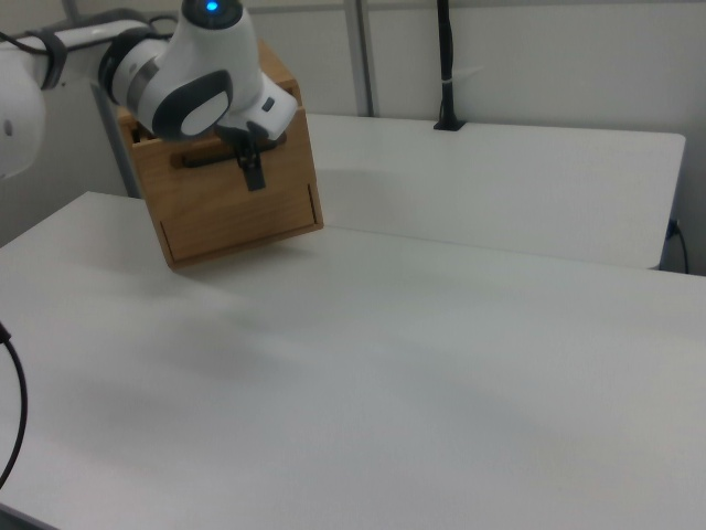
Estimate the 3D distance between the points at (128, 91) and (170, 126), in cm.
6.3
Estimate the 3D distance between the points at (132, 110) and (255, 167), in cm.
21.8
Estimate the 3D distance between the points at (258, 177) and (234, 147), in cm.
5.8
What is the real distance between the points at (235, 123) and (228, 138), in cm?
6.0
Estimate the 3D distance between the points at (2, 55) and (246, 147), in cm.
37.4
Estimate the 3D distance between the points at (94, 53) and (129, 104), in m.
0.07
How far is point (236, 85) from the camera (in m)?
0.83
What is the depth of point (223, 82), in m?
0.80
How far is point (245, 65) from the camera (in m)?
0.81
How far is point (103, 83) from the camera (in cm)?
80.9
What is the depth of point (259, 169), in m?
0.98
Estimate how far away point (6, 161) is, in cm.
61.4
